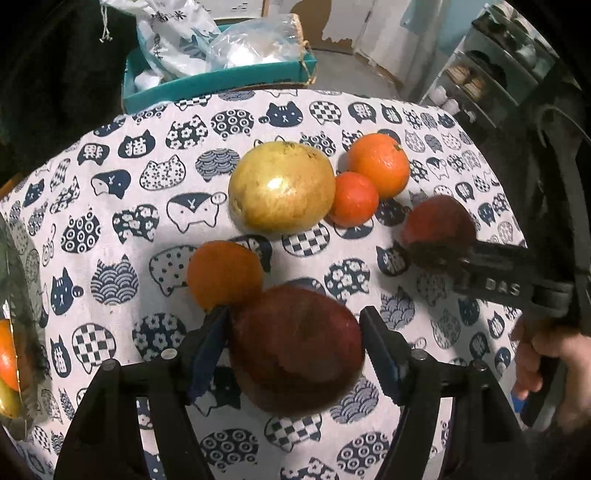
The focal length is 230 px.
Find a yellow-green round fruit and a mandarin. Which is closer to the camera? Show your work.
Yellow-green round fruit: pixel (282, 185), depth ≈ 12.3 cm
Mandarin: pixel (376, 156), depth ≈ 16.9 cm
Depths: 12.3 < 16.9
Closer to the camera: yellow-green round fruit
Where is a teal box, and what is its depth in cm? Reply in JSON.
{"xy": [286, 72], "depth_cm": 31.3}
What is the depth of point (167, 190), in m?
0.159
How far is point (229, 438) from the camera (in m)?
0.107
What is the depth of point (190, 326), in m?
0.131
